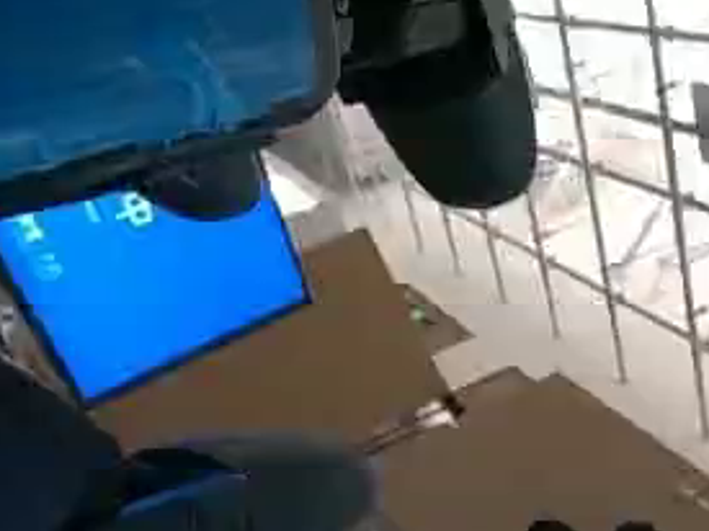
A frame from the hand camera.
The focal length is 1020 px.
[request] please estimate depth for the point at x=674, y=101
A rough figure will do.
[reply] ~368 centimeters
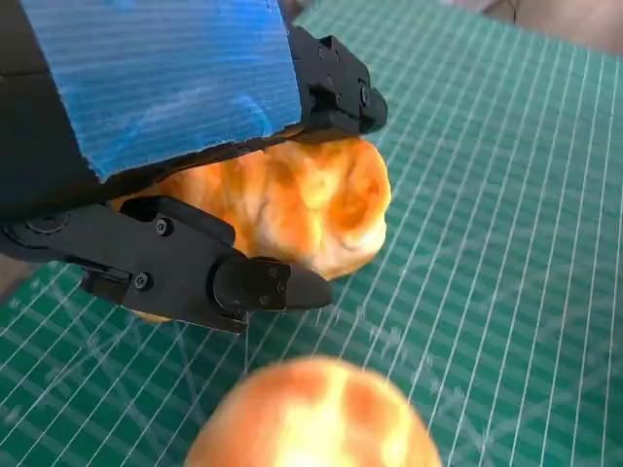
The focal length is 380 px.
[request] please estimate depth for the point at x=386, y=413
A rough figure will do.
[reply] ~10 centimeters
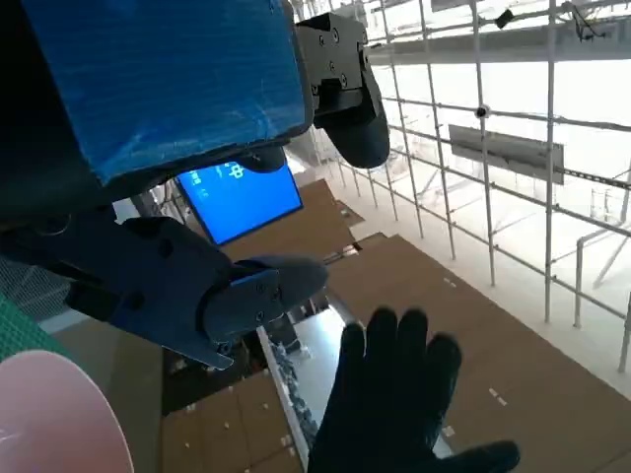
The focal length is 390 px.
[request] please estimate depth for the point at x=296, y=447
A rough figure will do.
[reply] ~203 centimeters
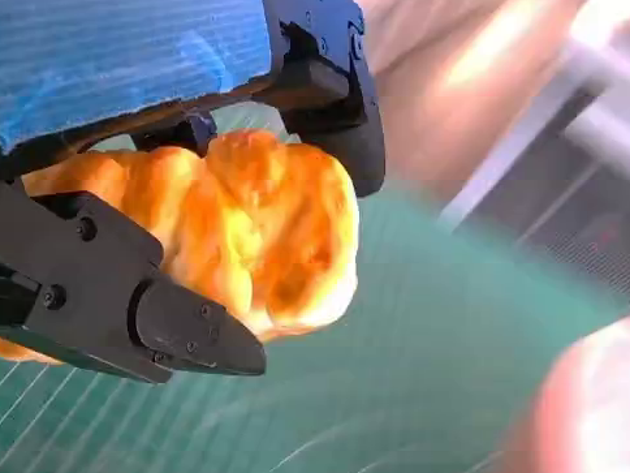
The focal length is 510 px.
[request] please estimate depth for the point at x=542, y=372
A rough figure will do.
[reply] ~32 centimeters
